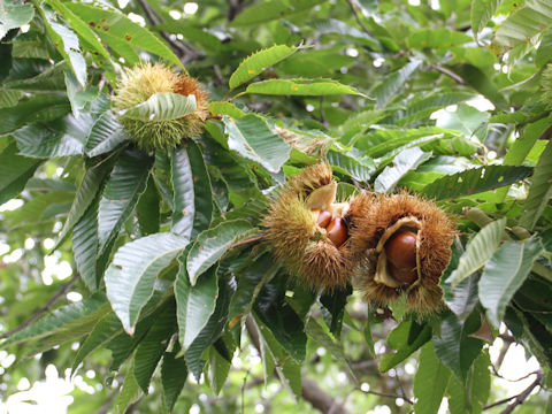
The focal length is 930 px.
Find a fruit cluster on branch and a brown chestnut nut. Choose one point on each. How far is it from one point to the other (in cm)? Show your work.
Fruit cluster on branch: pixel (360, 239), depth ≈ 51.7 cm
Brown chestnut nut: pixel (403, 255), depth ≈ 50.4 cm
Difference in the image plane ≈ 2.3 cm
Depth difference = 51.7 - 50.4 = 1.3 cm
Total distance = √(difference in the image plane² + depth difference²) = √(2.3² + 1.3²) = 2.6 cm
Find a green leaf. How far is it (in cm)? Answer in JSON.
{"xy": [300, 87], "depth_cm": 57.9}
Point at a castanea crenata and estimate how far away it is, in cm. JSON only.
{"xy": [311, 229], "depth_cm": 51.9}
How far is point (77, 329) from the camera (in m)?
0.54
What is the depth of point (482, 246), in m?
0.46
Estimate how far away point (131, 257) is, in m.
0.49
